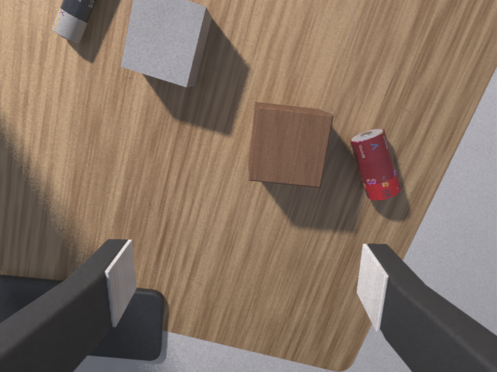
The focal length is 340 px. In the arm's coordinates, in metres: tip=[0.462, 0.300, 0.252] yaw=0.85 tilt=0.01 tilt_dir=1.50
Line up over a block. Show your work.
Block: pixel (288, 145)
Where the gripper would land: (246, 170)
Gap right in the image ≈ 0.028 m
Gap up in the image ≈ 0.031 m
Image right, in the arm's axes = (cos(yaw), sin(yaw)) = (cos(0.85), sin(0.85)) = (0.660, 0.751)
Image up, in the arm's axes = (-sin(yaw), cos(yaw)) = (-0.751, 0.660)
Move = gap right × image right + gap up × image up = 0.028 × (0.660, 0.751) + 0.031 × (-0.751, 0.660) = (-0.005, 0.041) m
New position = tip + move = (0.462, 0.300) + (-0.005, 0.041) = (0.457, 0.341) m
Distance to move = √((-0.005)² + 0.041²) = 0.041 m
Lined up already (within 0.02 m)? 0.041 ≥ 0.02, so no
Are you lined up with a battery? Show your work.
Battery: pixel (375, 164)
Where the gripper would land: (246, 170)
Gap right in the image ≈ 0.096 m
Gap up in the image ≈ 0.013 m
Image right, in the arm's axes = (cos(yaw), sin(yaw)) = (cos(0.85), sin(0.85)) = (0.660, 0.751)
Image up, in the arm's axes = (-sin(yaw), cos(yaw)) = (-0.751, 0.660)
Move = gap right × image right + gap up × image up = 0.096 × (0.660, 0.751) + 0.013 × (-0.751, 0.660) = (0.054, 0.081) m
New position = tip + move = (0.462, 0.300) + (0.054, 0.081) = (0.516, 0.381) m
Distance to move = √(0.054² + 0.081²) = 0.097 m
Lined up (within 0.02 m)? 0.097 ≥ 0.02, so no
